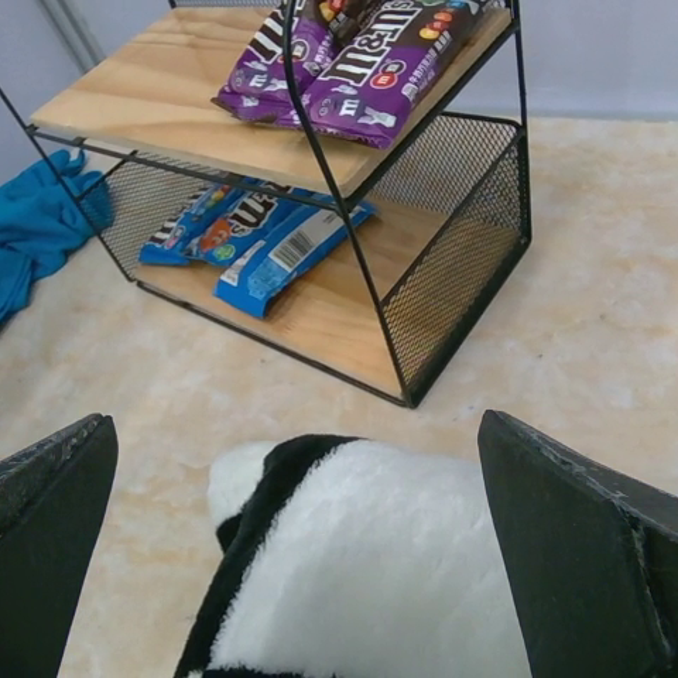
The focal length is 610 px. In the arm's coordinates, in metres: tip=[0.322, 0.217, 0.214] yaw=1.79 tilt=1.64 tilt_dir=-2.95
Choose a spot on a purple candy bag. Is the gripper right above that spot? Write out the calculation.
Purple candy bag: pixel (365, 92)
Where the gripper would land: (346, 517)
Offset right in the picture ≈ 0.029 m
Offset up in the picture ≈ 0.180 m
Picture right, in the arm's axes = (cos(yaw), sin(yaw)) = (cos(1.79), sin(1.79)) = (-0.217, 0.976)
Picture up, in the arm's axes = (-sin(yaw), cos(yaw)) = (-0.976, -0.217)
Move = offset right × picture right + offset up × picture up = 0.029 × (-0.217, 0.976) + 0.180 × (-0.976, -0.217) = (-0.182, -0.011) m
New position = tip + move = (0.322, 0.217) + (-0.182, -0.011) = (0.140, 0.206) m
Length of the move = √((-0.182)² + (-0.011)²) = 0.182 m
Lined up (within 0.02 m)? 0.182 ≥ 0.02, so no
